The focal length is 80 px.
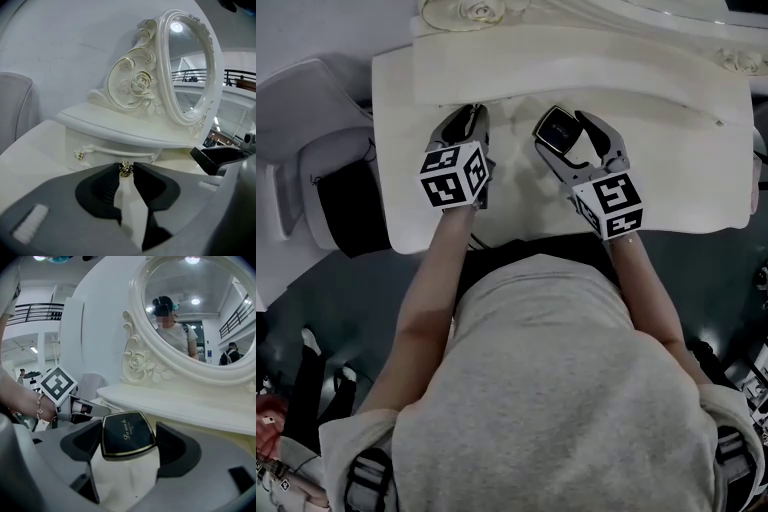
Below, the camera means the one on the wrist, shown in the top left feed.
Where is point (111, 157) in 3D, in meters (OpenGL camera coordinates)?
(-0.024, -0.044, -0.105)

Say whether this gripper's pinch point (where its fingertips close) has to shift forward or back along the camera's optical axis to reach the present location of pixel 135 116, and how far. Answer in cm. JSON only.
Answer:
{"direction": "forward", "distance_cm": 12.0}

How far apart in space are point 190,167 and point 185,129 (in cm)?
19.2

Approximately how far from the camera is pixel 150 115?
247mm

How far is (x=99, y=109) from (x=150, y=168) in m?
0.140

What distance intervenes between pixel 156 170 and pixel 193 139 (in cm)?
54.9

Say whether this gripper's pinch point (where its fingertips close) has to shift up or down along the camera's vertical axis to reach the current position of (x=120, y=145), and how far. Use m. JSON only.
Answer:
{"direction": "up", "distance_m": 0.028}

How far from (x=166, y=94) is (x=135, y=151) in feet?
0.691

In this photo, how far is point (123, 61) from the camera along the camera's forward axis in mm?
148

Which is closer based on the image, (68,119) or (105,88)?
(68,119)

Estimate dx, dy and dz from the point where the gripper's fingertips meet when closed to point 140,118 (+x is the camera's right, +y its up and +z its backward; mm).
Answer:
(33, 83, -129)

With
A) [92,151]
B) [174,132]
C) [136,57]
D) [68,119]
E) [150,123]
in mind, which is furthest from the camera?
[174,132]

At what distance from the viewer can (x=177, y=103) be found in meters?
0.246

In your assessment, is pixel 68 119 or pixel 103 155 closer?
pixel 68 119

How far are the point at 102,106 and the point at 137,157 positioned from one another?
0.149 metres

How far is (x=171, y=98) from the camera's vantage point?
227mm

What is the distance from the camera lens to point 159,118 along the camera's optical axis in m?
0.266

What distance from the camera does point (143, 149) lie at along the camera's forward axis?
11.7 centimetres

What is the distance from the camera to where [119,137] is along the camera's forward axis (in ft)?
0.266

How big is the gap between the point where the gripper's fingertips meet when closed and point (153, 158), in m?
0.043

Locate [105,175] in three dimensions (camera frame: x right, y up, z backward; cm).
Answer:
(-2.3, -4.9, -6.8)

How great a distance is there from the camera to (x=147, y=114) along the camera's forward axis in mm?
241

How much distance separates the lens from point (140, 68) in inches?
6.82

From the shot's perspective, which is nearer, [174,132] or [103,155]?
[103,155]

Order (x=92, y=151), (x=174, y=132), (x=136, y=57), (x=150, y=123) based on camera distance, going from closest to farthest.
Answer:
(x=92, y=151) → (x=136, y=57) → (x=150, y=123) → (x=174, y=132)

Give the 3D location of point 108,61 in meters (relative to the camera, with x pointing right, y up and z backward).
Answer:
(-0.057, 0.193, -0.172)

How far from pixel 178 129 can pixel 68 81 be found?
0.475m
